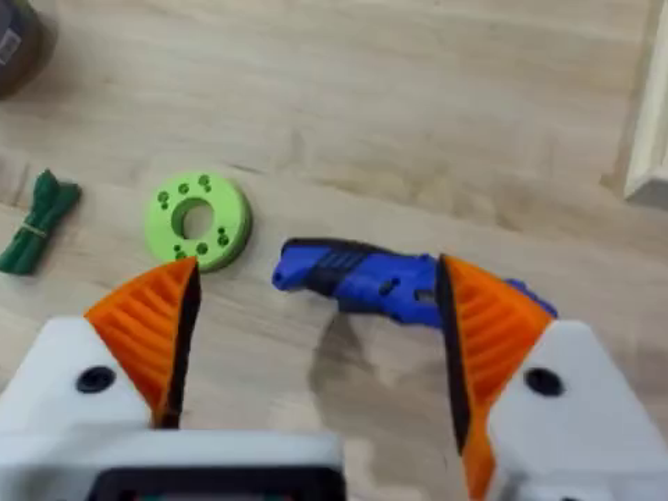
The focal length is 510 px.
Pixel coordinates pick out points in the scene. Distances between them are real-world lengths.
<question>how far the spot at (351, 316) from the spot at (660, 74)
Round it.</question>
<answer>31 centimetres</answer>
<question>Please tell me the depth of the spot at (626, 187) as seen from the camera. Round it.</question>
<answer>40 centimetres</answer>
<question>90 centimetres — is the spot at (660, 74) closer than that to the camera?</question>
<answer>yes</answer>
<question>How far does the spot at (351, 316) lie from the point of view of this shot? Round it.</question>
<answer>40 centimetres</answer>
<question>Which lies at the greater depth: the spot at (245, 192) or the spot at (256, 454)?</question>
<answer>the spot at (245, 192)</answer>
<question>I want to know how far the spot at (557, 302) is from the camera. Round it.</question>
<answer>39 centimetres</answer>
